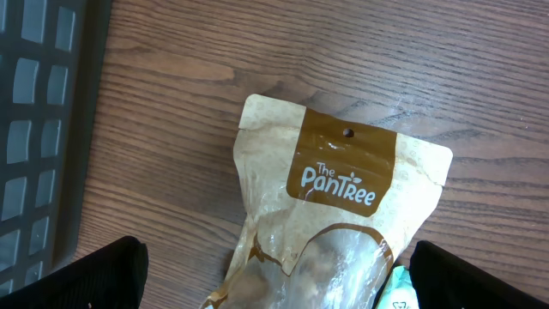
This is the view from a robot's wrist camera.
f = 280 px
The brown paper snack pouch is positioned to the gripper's right.
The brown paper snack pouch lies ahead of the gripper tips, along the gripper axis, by 9 cm.
